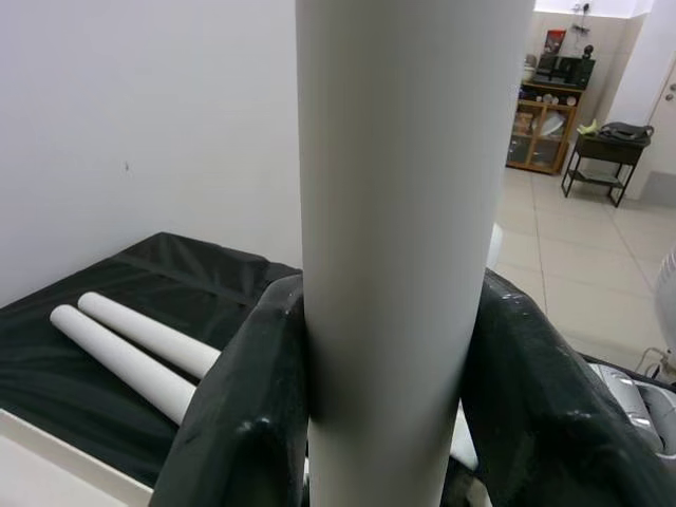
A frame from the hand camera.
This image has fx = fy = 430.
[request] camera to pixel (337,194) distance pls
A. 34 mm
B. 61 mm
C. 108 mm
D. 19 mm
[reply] B. 61 mm
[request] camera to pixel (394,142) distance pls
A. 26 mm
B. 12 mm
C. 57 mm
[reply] C. 57 mm
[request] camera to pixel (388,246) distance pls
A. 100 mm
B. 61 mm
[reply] B. 61 mm
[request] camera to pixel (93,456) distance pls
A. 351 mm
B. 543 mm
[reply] A. 351 mm
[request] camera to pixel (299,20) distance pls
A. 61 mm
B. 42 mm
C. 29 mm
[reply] A. 61 mm
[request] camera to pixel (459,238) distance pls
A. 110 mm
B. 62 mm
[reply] B. 62 mm
